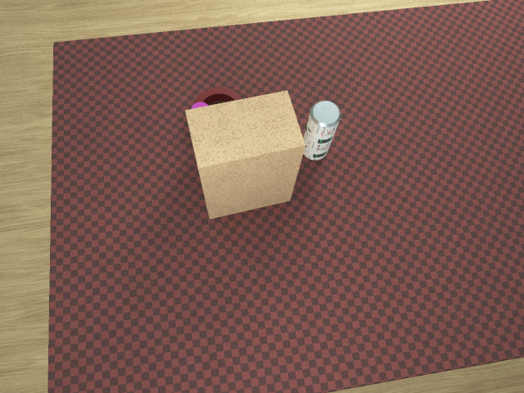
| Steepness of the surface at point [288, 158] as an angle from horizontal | 90° |
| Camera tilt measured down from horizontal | 68° |
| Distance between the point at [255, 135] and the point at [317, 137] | 18.6 cm |
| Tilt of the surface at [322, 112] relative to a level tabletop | 0° |
